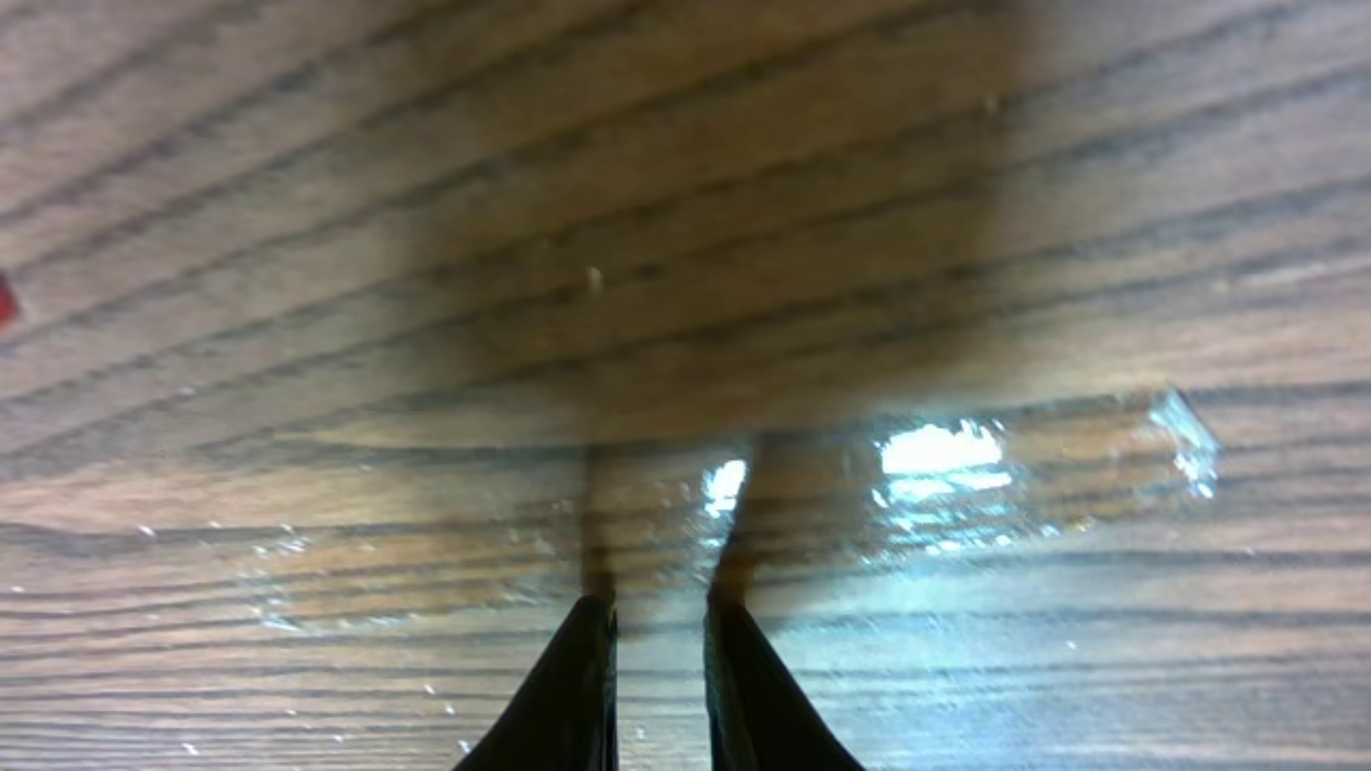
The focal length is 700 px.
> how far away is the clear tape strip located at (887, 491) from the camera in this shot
around 3.2 inches
